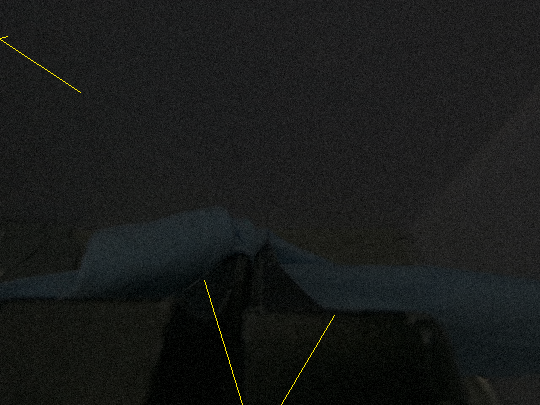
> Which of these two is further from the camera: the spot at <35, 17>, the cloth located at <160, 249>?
The spot at <35, 17> is further away.
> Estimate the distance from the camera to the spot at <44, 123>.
The spot at <44, 123> sits about 0.510 m away.
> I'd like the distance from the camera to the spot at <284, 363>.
Around 0.030 m.
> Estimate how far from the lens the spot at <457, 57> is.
Roughly 0.581 m from the viewpoint.
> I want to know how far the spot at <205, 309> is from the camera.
I'd say 0.071 m.
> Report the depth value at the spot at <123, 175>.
It's roughly 0.620 m from the lens.
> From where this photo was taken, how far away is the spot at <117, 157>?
0.587 m, roughly.
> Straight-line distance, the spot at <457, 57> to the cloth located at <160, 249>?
It comes to 0.657 m.
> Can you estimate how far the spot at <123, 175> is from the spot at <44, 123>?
~0.151 m
